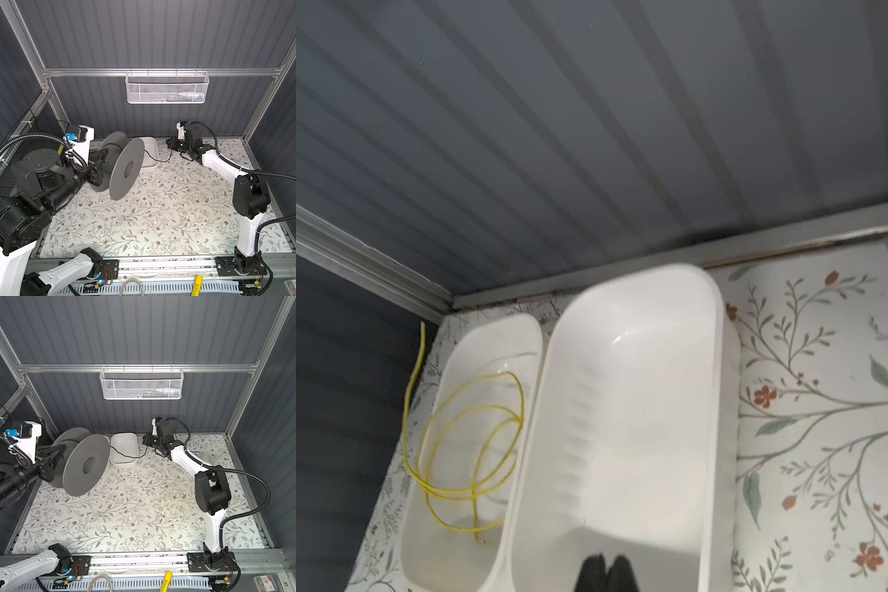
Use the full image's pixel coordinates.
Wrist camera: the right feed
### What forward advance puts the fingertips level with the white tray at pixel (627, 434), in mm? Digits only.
221

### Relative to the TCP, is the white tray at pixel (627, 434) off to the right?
yep

